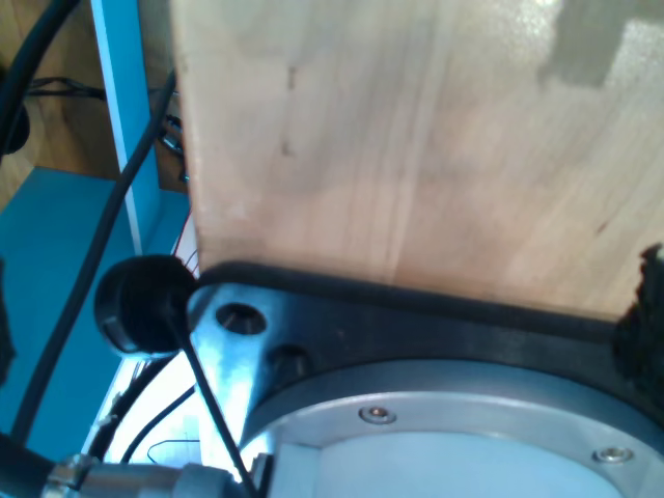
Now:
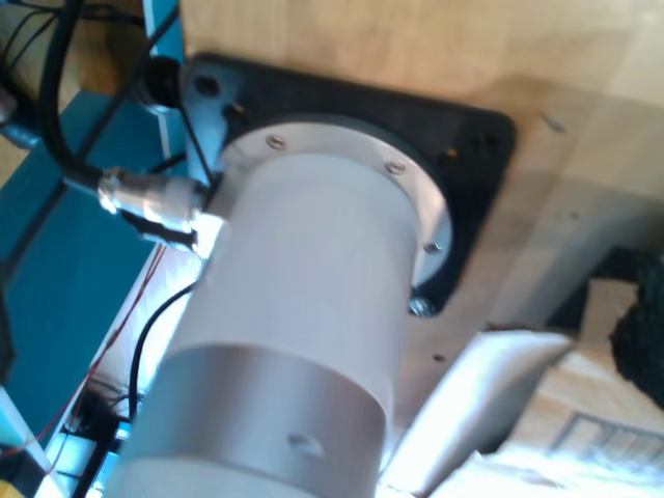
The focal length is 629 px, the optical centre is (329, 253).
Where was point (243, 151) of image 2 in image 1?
[308, 425]
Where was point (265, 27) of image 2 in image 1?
[363, 224]
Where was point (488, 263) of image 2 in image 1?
out of view
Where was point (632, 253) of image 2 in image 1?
out of view
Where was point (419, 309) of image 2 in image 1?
out of view
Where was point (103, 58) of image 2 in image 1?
[59, 133]
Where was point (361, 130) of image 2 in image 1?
[557, 403]
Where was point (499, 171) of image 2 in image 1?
out of view
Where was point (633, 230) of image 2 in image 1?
out of view
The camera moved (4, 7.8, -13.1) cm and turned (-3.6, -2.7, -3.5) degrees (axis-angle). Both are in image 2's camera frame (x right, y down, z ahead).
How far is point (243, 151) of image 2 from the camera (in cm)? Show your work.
Same point in image 1: (308, 425)
Lens distortion: small
With the camera's turn undone = (308, 425) rotated by (3.6, 2.7, 3.5) degrees = (329, 382)
Disparity in y = 382 − 151 = 231 px
Pixels from centre = 382 − 253 = 129 px
Depth = (focal length × move down − pixels from centre × move ahead) / disparity = (629 × 7.8 − 129 × (-13.1)) / 231 = (4906.2 − (-1689.9)) / 231 = 6596.1 / 231 = 28.6 cm
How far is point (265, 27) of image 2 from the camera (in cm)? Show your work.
Same point in image 1: (363, 224)
Lens distortion: small
With the camera's turn undone = (363, 224) rotated by (3.6, 2.7, 3.5) degrees = (396, 187)
Disparity in y = 187 − 27 = 160 px
Pixels from centre = 187 − 253 = -66 px
Depth = (focal length × move down − pixels from centre × move ahead) / disparity = (629 × 7.8 − (-66) × (-13.1)) / 160 = (4906.2 − 864.6) / 160 = 4041.6 / 160 = 25.3 cm
